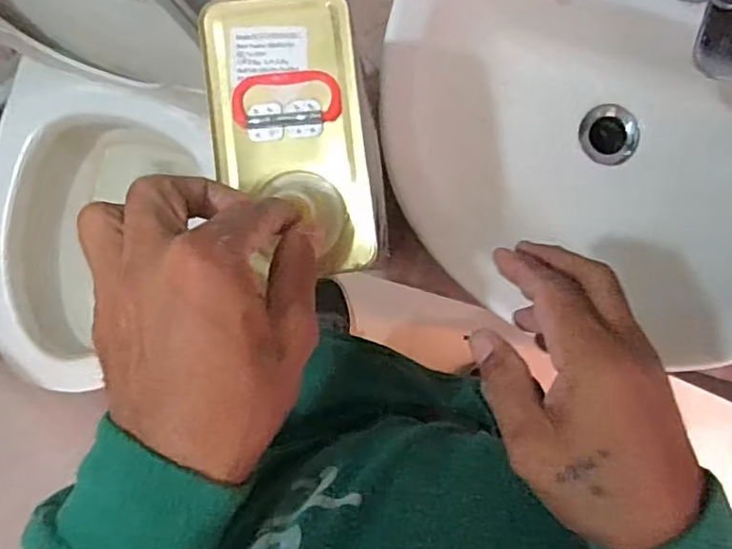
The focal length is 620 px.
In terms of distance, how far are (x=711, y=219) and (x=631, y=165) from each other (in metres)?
0.095

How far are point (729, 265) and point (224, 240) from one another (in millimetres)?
517

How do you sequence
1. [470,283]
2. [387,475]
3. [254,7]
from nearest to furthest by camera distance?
[387,475] < [254,7] < [470,283]

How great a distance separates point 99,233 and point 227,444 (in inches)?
4.40

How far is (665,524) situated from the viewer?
0.262m

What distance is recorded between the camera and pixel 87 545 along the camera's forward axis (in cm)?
25.1

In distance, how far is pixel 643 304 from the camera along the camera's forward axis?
0.590 m

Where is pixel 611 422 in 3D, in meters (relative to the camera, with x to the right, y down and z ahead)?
(0.107, 0.064, 0.270)

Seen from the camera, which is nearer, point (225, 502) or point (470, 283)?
point (225, 502)

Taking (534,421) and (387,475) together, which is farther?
(387,475)

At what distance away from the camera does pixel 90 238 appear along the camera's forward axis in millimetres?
286

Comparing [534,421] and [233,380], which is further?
[534,421]

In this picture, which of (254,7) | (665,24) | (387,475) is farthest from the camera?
(665,24)

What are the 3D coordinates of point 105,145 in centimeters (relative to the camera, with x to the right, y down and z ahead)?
(-46.2, -23.4, 114.0)

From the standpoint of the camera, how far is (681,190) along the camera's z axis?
0.602 metres

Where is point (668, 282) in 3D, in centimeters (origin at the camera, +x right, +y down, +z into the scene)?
(28.6, 0.7, 56.8)

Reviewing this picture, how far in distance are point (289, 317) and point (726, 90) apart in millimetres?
510

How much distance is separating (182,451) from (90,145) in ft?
3.349

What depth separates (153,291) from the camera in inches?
9.94

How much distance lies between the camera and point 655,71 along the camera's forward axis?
1.948 ft

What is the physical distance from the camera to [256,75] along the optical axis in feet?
1.181

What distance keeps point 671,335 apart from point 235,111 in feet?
1.440

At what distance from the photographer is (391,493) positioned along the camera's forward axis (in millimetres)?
311
